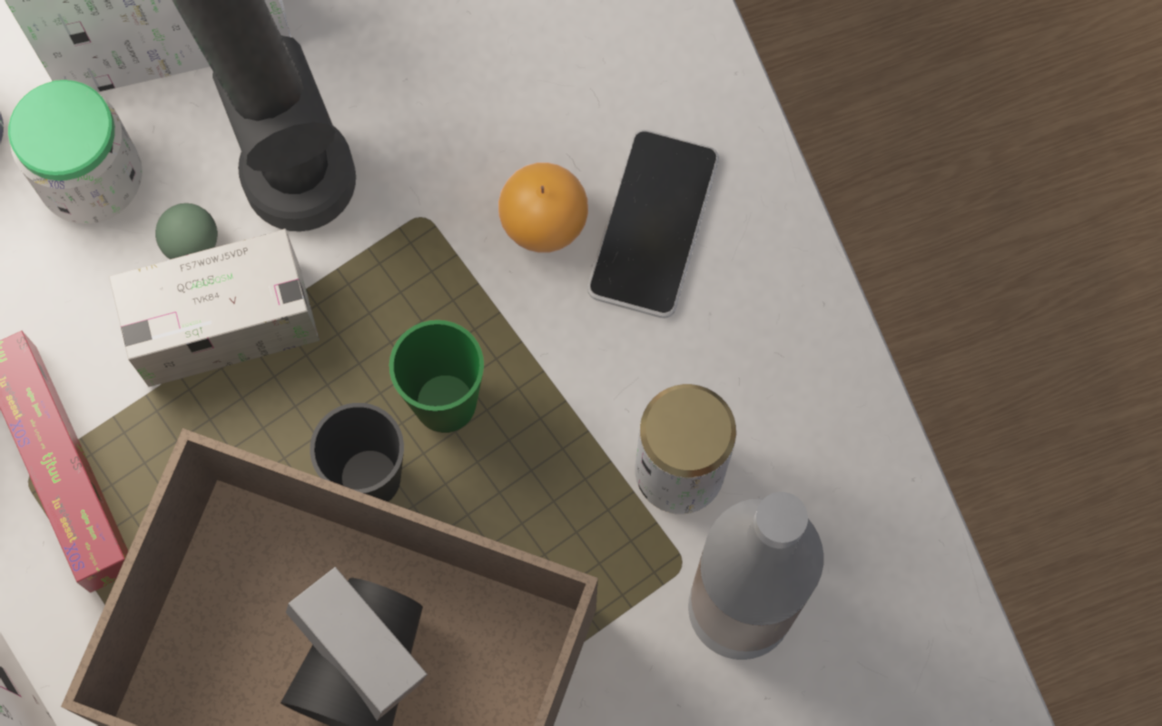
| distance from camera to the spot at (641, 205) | 1.5 m. |
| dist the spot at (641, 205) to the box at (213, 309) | 0.3 m. |
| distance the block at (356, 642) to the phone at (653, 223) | 0.4 m. |
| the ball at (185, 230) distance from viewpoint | 1.5 m. |
